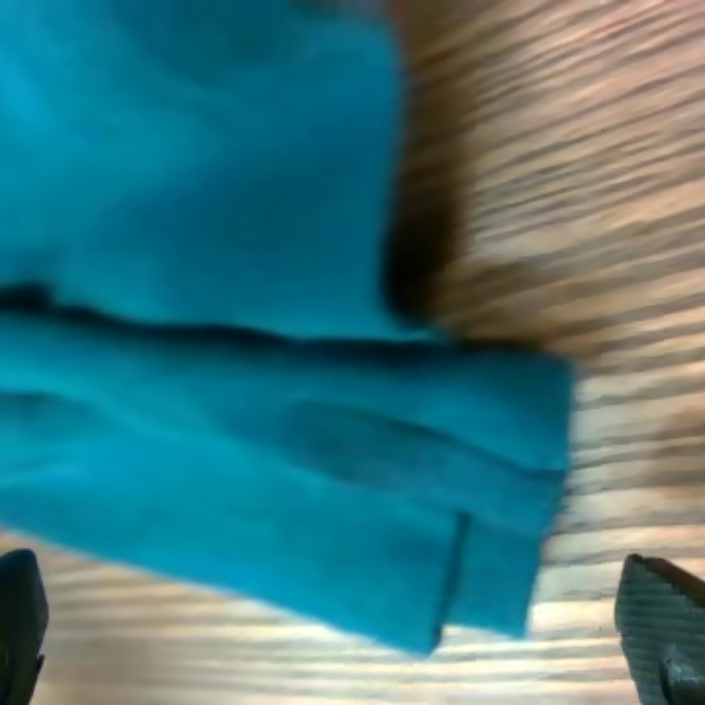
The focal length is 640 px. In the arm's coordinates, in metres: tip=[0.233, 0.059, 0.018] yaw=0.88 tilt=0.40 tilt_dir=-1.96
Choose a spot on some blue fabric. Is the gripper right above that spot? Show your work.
Blue fabric: at (112, 155)
Where the gripper would land: (386, 497)
Error right in the picture ≈ -0.050 m
Error up in the picture ≈ 0.053 m
Picture right, in the arm's axes = (cos(yaw), sin(yaw)) = (cos(0.88), sin(0.88)) = (0.637, 0.771)
Picture up, in the arm's axes = (-sin(yaw), cos(yaw)) = (-0.771, 0.637)
Move = error right × picture right + error up × picture up = -0.050 × (0.637, 0.771) + 0.053 × (-0.771, 0.637) = (-0.073, -0.005) m
New position = tip + move = (0.233, 0.059) + (-0.073, -0.005) = (0.160, 0.054) m
Distance to move = √((-0.073)² + (-0.005)²) = 0.073 m
Lined up (within 0.02 m)? 0.073 ≥ 0.02, so no
